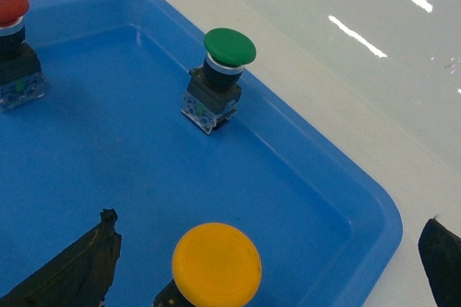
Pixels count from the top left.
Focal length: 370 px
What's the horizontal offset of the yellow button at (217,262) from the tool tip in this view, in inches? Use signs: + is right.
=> -0.7
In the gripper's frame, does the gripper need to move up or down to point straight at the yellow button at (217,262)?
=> down
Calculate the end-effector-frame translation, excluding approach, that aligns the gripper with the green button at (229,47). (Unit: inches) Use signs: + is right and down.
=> -0.7, -0.1
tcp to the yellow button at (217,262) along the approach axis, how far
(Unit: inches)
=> 1.2
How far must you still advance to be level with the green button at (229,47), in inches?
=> 7.0
